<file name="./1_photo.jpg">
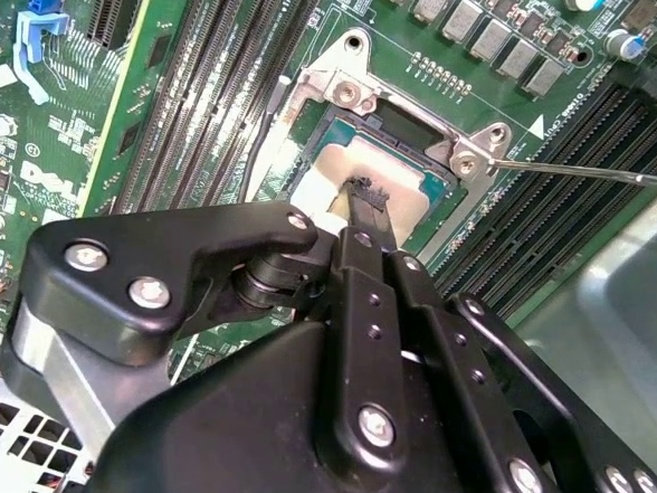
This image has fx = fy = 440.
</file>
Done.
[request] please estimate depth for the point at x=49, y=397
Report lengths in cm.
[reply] ~7.7 centimeters
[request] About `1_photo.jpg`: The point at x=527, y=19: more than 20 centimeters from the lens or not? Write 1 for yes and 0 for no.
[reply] 0
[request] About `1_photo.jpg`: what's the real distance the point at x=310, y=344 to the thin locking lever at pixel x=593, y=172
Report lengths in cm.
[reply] ~8.4 centimeters
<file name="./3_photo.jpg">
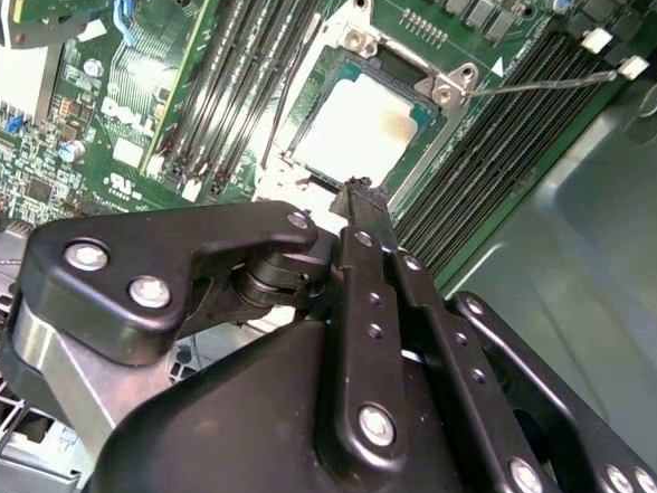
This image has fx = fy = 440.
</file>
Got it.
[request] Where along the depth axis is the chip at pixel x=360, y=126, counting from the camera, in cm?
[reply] ~20.1 centimeters
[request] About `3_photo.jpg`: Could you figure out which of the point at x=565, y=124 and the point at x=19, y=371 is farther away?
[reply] The point at x=565, y=124
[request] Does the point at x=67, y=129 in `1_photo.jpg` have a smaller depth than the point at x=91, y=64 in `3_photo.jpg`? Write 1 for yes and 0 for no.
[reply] 1
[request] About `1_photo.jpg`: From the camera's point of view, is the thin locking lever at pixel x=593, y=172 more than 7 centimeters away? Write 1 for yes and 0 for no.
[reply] 1
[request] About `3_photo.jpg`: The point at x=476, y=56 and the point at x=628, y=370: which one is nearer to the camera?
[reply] The point at x=628, y=370
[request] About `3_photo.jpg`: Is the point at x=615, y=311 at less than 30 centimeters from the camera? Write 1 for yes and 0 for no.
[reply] 1
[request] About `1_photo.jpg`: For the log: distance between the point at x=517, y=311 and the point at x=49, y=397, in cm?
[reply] ~16.7 centimeters
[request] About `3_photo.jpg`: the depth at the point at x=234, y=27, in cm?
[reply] ~18.5 centimeters
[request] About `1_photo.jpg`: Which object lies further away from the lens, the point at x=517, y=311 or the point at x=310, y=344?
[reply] The point at x=517, y=311
